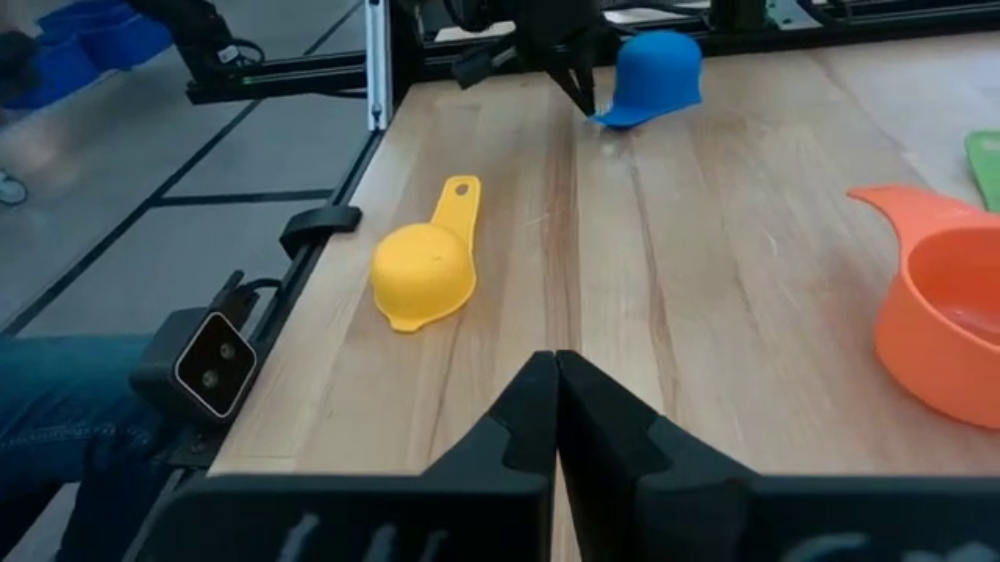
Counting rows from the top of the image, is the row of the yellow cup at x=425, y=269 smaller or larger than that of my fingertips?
Smaller.
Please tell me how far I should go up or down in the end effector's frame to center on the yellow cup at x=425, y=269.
Down: 3.8 cm.
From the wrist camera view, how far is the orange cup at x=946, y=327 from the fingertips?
Approx. 17.7 cm.
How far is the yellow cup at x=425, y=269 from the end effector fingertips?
Approx. 18.8 cm.
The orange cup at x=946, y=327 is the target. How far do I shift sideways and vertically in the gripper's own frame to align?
Right: 15.8 cm, down: 2.6 cm.
